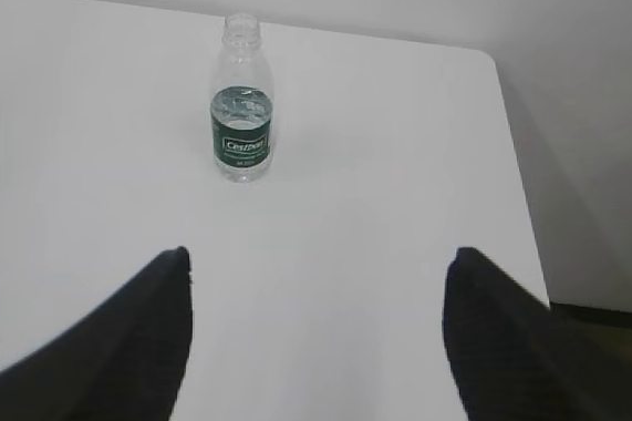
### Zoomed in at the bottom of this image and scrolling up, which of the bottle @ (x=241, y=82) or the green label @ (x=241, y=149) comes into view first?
the green label

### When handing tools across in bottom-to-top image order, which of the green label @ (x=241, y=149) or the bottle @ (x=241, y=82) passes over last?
the bottle

